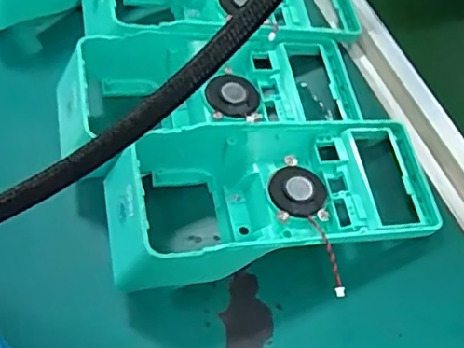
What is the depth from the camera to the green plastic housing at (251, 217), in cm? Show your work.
Edges: (107, 217), (423, 173)
Real size across the line of sight ~ 18.7 cm
Size in pixels = sqrt((423 - 107)**2 + (217 - 173)**2) = 319 px
Focal length ~ 580 px
Depth = focal length * real size / size in pixels = 580 * 18.7 / 319 = 34.0 cm
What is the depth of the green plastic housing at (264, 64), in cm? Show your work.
Edges: (56, 100), (346, 66)
Real size across the line of sight ~ 18.8 cm
Size in pixels = sqrt((346 - 56)**2 + (100 - 66)**2) = 292 px
Depth = focal length * real size / size in pixels = 580 * 18.8 / 292 = 37.3 cm
